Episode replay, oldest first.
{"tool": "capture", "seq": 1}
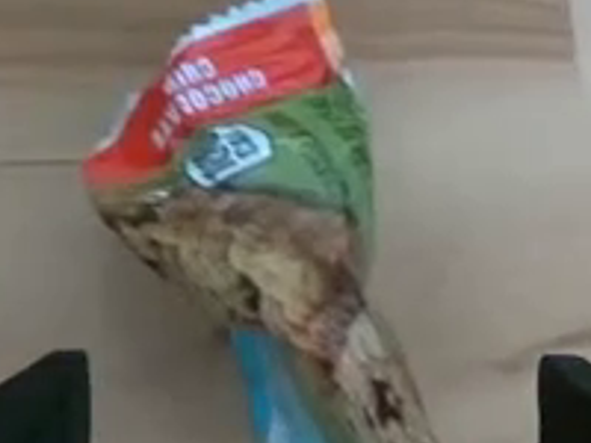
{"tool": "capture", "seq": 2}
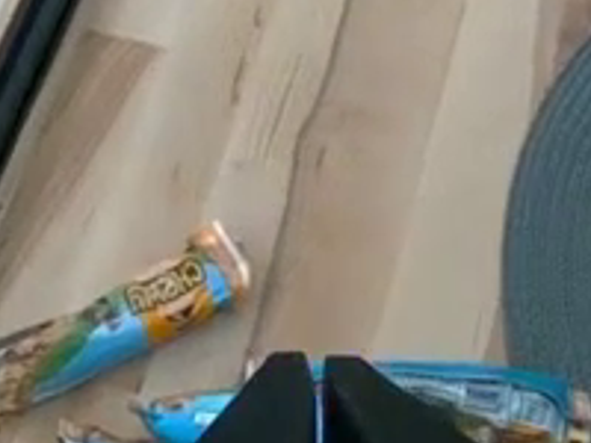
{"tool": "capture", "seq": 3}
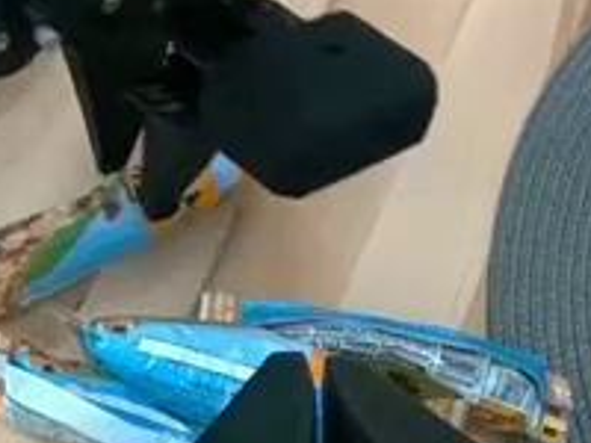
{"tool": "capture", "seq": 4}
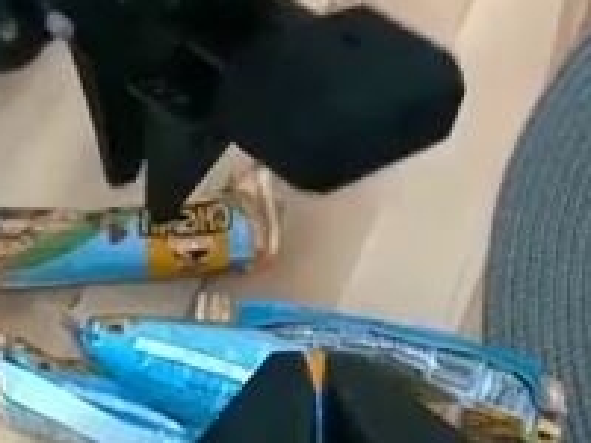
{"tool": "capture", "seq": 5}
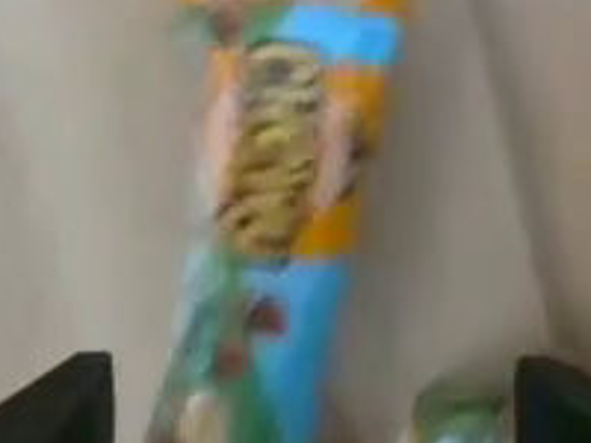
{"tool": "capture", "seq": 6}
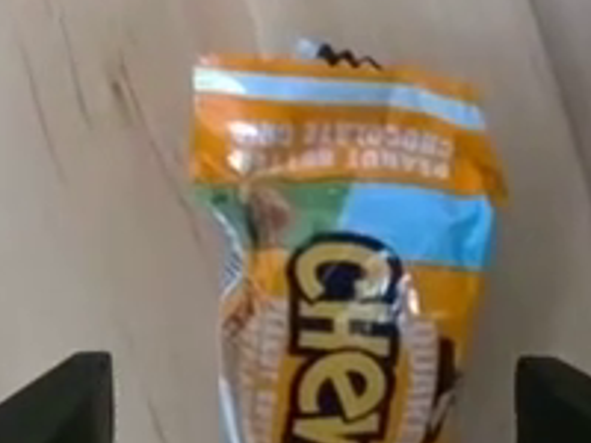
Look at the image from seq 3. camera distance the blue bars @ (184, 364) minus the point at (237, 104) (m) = 0.063
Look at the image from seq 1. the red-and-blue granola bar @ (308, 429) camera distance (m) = 0.120
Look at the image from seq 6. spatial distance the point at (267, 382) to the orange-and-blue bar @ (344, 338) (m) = 0.010
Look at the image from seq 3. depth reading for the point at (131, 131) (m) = 0.318
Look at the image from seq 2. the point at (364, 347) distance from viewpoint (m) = 0.398
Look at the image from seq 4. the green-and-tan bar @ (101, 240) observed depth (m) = 0.337
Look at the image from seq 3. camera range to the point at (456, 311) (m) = 0.361
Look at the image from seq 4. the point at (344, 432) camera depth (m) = 0.087
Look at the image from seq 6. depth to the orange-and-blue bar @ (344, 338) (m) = 0.106
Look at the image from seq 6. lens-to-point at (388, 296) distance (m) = 0.105
